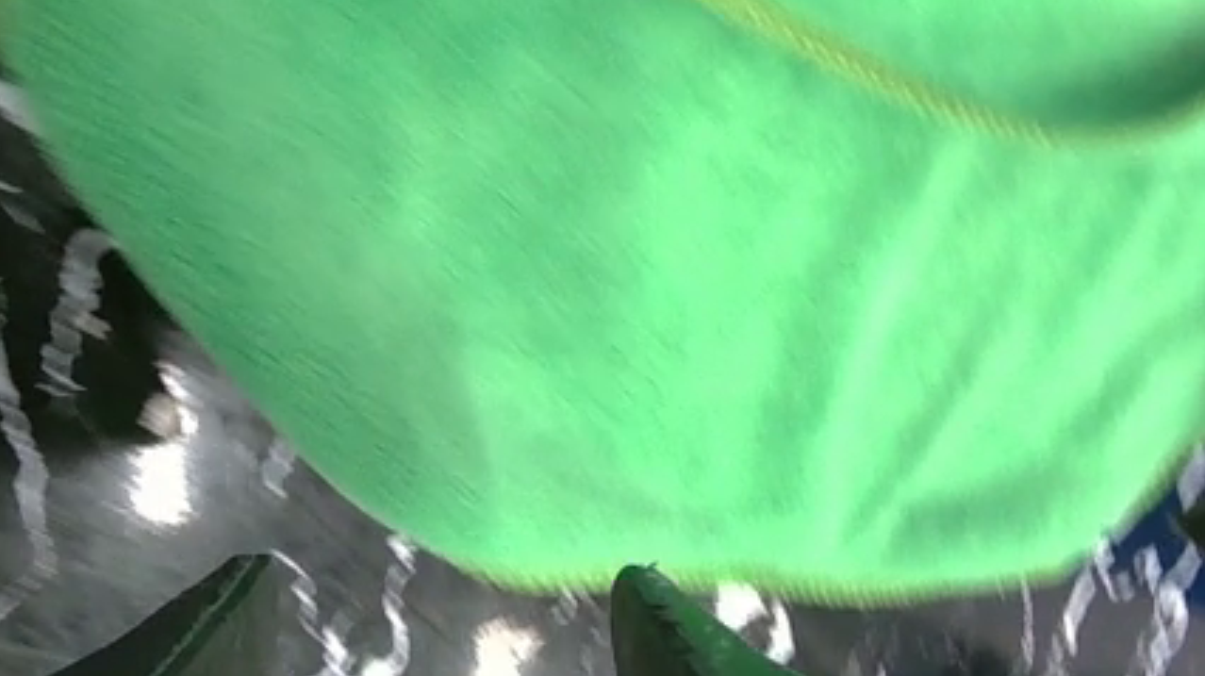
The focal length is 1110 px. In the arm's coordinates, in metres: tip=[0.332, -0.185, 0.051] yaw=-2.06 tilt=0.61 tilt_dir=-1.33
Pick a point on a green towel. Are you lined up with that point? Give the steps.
Green towel: at (776, 176)
Where the gripper would land if lowered straight down: (342, 484)
Error right in the image ≈ 0.082 m
Error up in the image ≈ 0.042 m
Image right, in the arm's axes = (cos(yaw), sin(yaw)) = (cos(-2.06), sin(-2.06)) = (-0.470, -0.883)
Image up, in the arm's axes = (-sin(yaw), cos(yaw)) = (0.883, -0.470)
Move = error right × image right + error up × image up = 0.082 × (-0.470, -0.883) + 0.042 × (0.883, -0.470) = (-0.001, -0.092) m
Target = tip + move = (0.332, -0.185) + (-0.001, -0.092) = (0.331, -0.277) m
Length of the move = √((-0.001)² + (-0.092)²) = 0.092 m
Lined up (within 0.02 m)? 0.092 ≥ 0.02, so no
